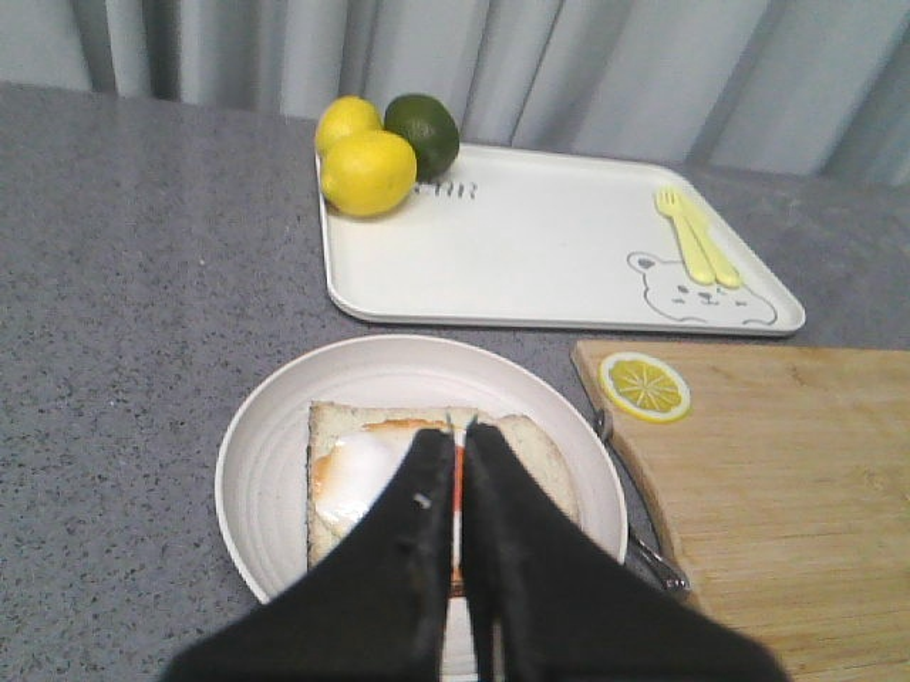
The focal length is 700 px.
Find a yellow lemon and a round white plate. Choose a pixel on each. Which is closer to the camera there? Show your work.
Yellow lemon: at (367, 174), depth ≈ 52.4 cm
Round white plate: at (390, 370), depth ≈ 41.4 cm
Compare the depths: 41.4 < 52.4
Answer: round white plate
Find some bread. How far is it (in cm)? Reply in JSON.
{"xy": [333, 419], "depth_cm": 36.2}
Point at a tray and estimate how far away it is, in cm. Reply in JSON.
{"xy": [526, 237], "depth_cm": 59.0}
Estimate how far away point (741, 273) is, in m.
0.610
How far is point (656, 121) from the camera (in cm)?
79.4
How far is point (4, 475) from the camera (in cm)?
32.6
